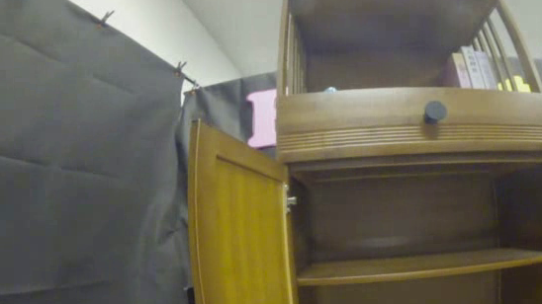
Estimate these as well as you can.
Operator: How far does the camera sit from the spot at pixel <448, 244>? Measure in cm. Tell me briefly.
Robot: Along the camera's viewing axis, the spot at pixel <448, 244> is 83.9 cm out.
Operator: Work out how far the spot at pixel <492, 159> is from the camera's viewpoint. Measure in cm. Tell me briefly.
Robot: The spot at pixel <492, 159> appears at a camera distance of 54.7 cm.
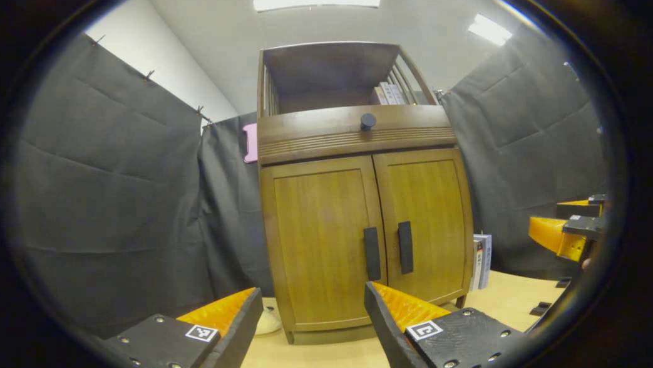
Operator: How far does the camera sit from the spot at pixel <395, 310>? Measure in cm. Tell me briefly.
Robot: Along the camera's viewing axis, the spot at pixel <395, 310> is 9.5 cm out.
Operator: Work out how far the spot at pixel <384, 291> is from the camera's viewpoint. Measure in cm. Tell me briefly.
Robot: The spot at pixel <384, 291> appears at a camera distance of 12.1 cm.
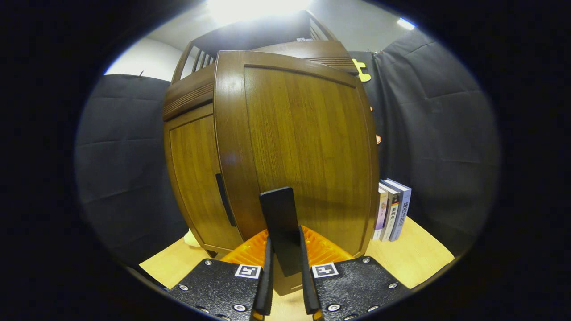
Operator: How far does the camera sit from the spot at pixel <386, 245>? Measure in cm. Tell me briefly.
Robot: Along the camera's viewing axis, the spot at pixel <386, 245> is 37.2 cm out.
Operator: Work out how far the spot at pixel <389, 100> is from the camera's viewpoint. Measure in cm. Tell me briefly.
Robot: The spot at pixel <389, 100> appears at a camera distance of 74.1 cm.
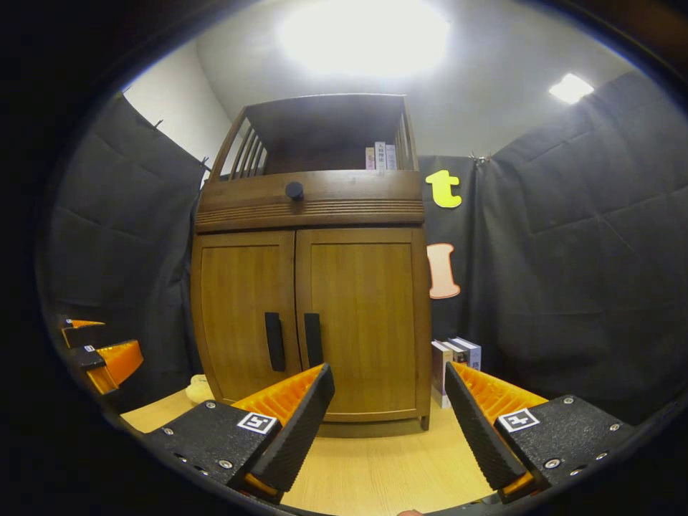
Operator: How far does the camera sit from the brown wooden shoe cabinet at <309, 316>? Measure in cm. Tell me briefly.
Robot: Along the camera's viewing axis, the brown wooden shoe cabinet at <309, 316> is 42.7 cm out.
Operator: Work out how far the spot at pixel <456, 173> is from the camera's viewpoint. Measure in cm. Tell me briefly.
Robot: The spot at pixel <456, 173> appears at a camera distance of 124.9 cm.
